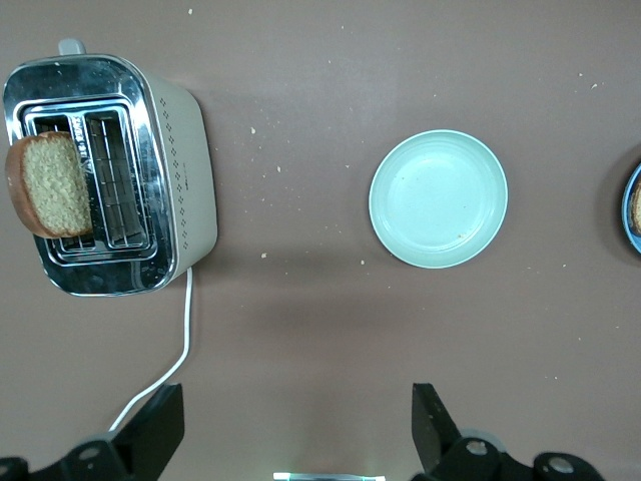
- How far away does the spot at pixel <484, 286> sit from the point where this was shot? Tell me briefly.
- Its depth is about 23.7 inches.
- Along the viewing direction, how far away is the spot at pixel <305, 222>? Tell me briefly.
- Maybe 23.0 inches.
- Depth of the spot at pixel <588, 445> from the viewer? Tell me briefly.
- Maybe 26.0 inches.
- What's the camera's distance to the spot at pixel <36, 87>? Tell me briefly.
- I'd estimate 14.8 inches.
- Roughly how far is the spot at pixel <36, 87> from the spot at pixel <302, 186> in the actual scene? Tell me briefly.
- 12.8 inches or so.
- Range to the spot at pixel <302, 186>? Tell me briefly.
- Approximately 22.5 inches.
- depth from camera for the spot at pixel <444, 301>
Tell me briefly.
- The spot at pixel <444, 301> sits about 23.9 inches away.
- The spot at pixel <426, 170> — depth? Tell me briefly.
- It's about 22.0 inches away.
